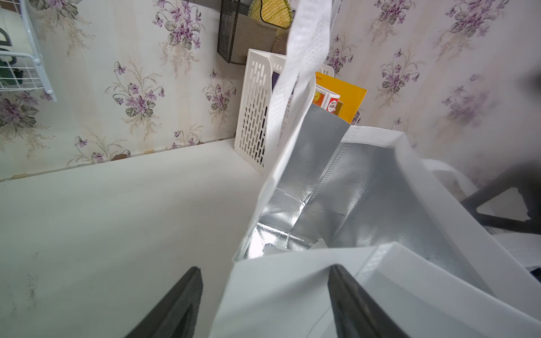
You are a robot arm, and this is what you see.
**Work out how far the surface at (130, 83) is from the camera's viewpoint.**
Looks like 18.0 inches.

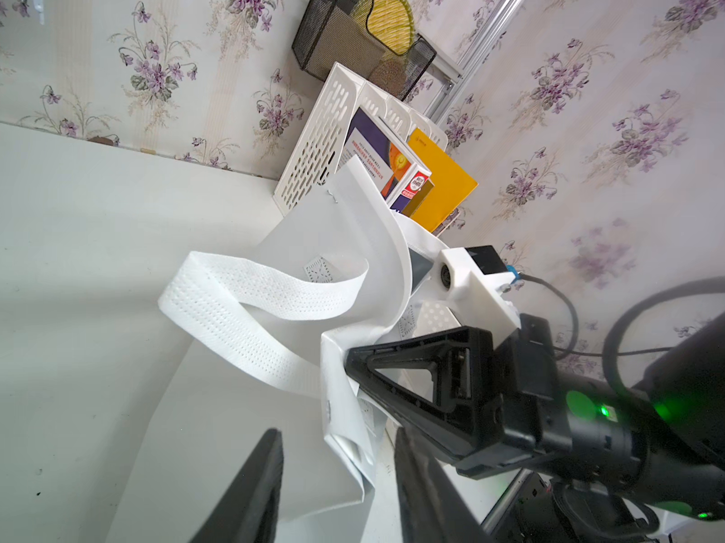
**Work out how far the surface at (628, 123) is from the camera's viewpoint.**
Looks like 25.9 inches.

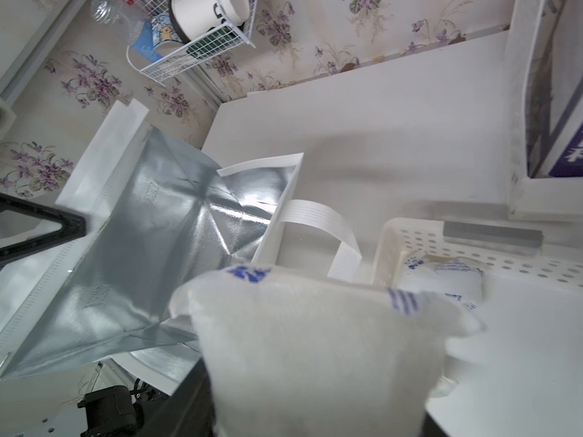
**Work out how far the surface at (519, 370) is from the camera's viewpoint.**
Looks like 10.3 inches.

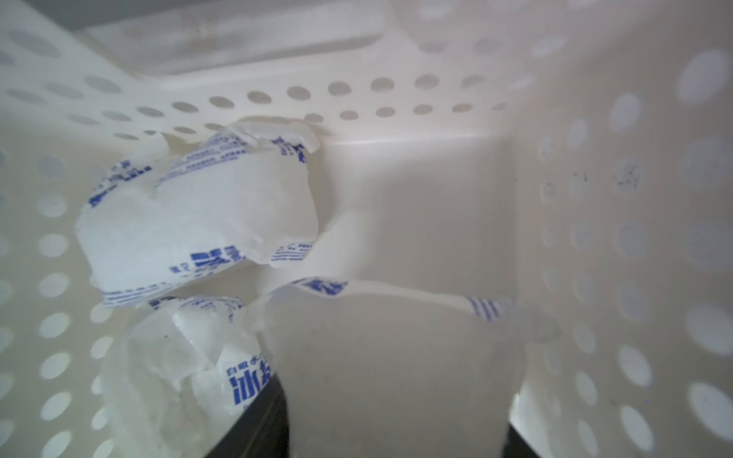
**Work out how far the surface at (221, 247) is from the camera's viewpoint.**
Looks like 3.5 inches.

